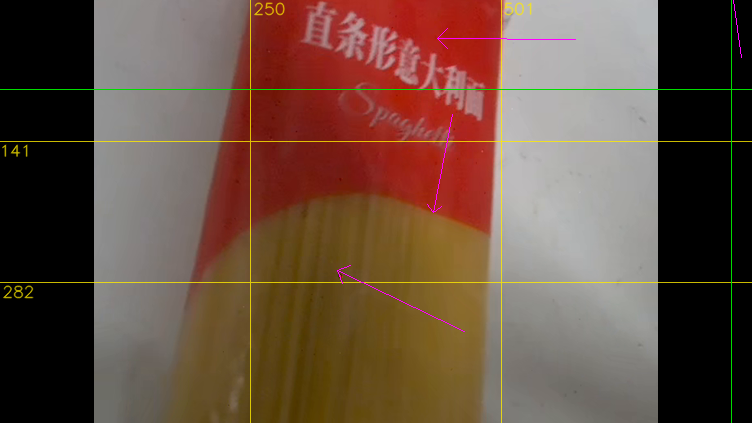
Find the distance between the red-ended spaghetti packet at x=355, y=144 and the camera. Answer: 13.5 cm
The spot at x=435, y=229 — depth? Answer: 15.0 cm
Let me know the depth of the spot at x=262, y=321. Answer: 12.0 cm
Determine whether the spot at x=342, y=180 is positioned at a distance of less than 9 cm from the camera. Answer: nope
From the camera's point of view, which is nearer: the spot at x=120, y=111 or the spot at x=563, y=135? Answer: the spot at x=120, y=111
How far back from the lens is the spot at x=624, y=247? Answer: 23.6 cm
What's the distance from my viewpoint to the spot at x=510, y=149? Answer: 20.6 cm
